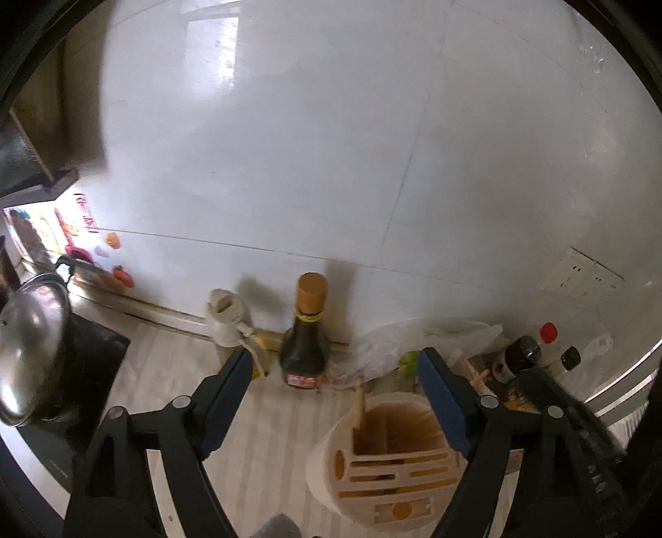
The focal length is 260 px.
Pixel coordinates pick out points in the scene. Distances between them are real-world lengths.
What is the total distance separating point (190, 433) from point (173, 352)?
43.2 centimetres

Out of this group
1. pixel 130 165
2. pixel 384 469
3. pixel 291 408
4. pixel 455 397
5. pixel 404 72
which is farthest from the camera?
pixel 291 408

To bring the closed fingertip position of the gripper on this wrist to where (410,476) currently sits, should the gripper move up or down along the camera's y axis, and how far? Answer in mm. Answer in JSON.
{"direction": "down", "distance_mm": 140}

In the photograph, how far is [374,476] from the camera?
0.556 ft

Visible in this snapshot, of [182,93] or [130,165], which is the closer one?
[182,93]

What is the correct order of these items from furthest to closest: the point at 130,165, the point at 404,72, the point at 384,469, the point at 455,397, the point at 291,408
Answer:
the point at 291,408
the point at 130,165
the point at 384,469
the point at 404,72
the point at 455,397

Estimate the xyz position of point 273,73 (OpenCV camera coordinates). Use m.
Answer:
(-0.049, -0.166, 0.149)

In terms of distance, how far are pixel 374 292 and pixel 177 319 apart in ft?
1.20

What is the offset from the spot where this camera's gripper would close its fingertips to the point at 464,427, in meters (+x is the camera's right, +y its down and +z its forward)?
(0.045, 0.015, -0.063)

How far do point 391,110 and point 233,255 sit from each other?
24.3 centimetres

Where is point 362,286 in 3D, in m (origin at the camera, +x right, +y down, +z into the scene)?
(0.036, 0.006, 0.322)

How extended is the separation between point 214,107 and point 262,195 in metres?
0.10

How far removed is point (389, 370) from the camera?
356 mm

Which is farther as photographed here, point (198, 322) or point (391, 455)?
point (198, 322)

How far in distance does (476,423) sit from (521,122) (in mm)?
240

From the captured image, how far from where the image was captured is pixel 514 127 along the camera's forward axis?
0.15m

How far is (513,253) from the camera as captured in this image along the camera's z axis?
0.838ft

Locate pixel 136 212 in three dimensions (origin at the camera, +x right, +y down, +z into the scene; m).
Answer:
(-0.264, -0.092, 0.253)

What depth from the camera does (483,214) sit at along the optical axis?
8.87 inches

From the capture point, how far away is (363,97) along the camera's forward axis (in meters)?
0.16

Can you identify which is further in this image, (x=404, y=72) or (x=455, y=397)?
(x=404, y=72)

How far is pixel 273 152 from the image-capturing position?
20.3 centimetres

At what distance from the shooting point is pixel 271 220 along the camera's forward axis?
25.9 cm

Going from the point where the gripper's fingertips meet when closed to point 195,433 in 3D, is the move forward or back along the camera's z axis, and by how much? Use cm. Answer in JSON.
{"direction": "back", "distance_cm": 6.7}

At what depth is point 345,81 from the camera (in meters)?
0.15

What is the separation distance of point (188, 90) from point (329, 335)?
15.42 inches

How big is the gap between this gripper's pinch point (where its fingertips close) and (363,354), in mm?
284
